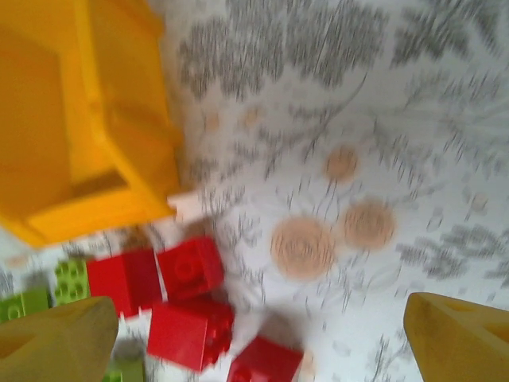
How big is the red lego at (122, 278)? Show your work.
Actual size ≈ 3.9 cm
Edge pixels: (117, 255), (132, 315)
Apparent size = √((132 - 117)² + (315 - 255)²) = 62 px
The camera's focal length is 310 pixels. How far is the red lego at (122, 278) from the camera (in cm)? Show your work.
Distance from the camera = focal length × actual size / apparent size = 310 × 3.9 / 62 = 19.5 cm
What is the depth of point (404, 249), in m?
0.17
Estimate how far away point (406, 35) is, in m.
0.18
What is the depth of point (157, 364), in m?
0.22
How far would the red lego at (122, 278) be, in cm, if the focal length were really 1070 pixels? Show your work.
Distance from the camera = focal length × actual size / apparent size = 1070 × 3.9 / 62 = 67.3 cm
